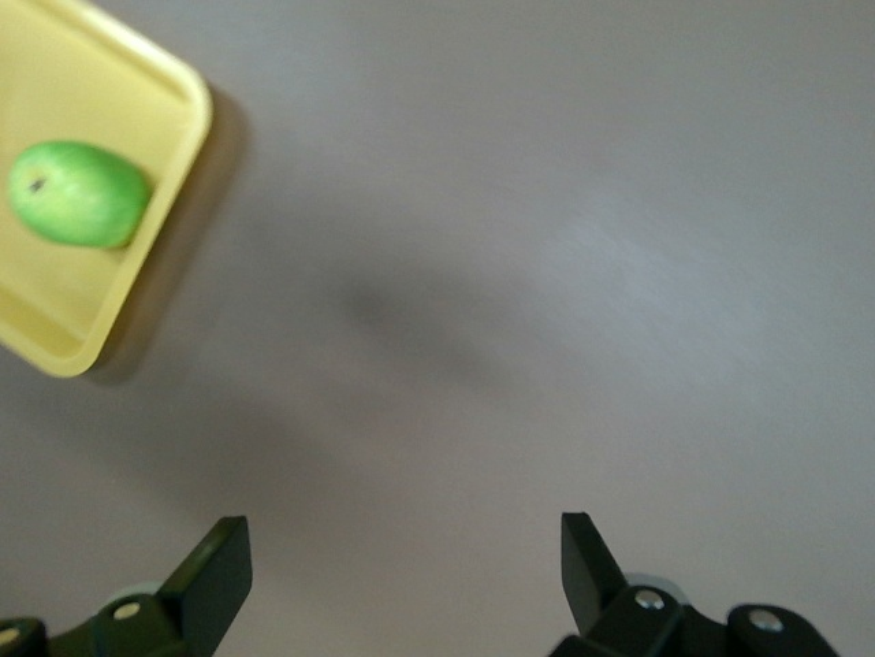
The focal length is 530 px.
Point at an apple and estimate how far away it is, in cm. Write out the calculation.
Position in the image: (78, 192)
Opposite edges: (61, 243), (93, 146)
Size in pixels = √((93 - 61)² + (243 - 146)²) = 102 px
True size ≈ 7.2 cm
Distance = focal length · true size / size in pixels = 530 · 7.2 / 102 = 37.4 cm
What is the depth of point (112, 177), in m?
0.369
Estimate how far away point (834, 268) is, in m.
0.343
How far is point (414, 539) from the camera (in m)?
0.411
